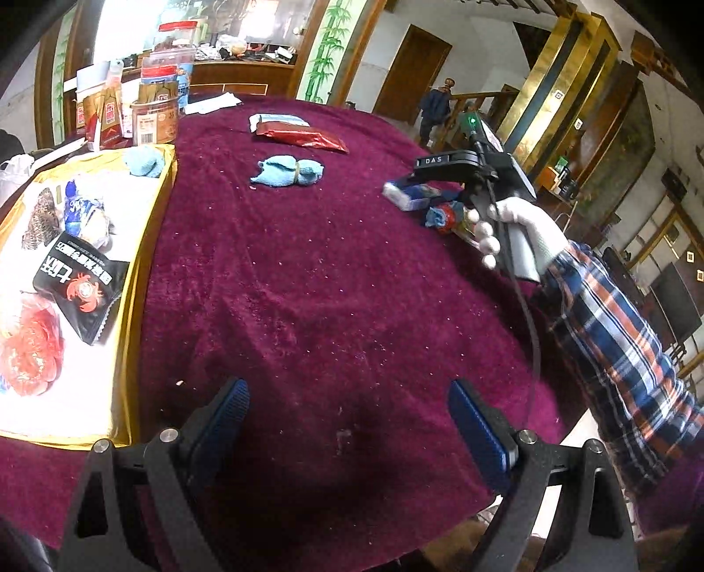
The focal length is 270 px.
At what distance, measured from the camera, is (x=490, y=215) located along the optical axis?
0.817 feet

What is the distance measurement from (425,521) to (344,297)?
0.184 m

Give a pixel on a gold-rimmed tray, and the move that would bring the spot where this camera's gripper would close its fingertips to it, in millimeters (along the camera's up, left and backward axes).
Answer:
(145, 247), offset (76, 149, -25)

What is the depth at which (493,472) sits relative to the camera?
0.203ft

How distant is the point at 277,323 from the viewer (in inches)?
7.46

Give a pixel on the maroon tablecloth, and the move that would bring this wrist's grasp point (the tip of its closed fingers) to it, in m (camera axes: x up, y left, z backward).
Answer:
(330, 273), offset (0.061, 0.015, -0.108)

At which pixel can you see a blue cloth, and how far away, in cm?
[143, 161], 19.8 cm

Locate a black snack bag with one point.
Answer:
(77, 286)

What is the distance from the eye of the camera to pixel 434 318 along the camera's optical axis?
24.5cm

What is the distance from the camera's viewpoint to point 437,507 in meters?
0.136

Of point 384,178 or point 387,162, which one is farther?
point 387,162

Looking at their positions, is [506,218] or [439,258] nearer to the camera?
[506,218]

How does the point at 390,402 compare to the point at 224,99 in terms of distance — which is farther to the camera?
the point at 224,99

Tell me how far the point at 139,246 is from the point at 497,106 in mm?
4113

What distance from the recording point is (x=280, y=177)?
0.960 ft

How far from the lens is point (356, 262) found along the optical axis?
25.7 centimetres

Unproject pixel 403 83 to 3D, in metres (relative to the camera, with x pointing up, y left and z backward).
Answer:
(3.842, -0.980, -3.502)

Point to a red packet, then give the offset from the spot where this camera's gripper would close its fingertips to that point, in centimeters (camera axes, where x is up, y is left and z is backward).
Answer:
(302, 134), offset (32.1, 7.7, -26.1)

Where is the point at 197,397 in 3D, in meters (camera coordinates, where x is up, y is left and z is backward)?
(-0.057, 0.091, -0.138)

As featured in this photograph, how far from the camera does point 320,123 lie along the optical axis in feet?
1.715

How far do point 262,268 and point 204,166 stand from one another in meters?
0.204

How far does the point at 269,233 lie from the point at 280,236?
1.1cm
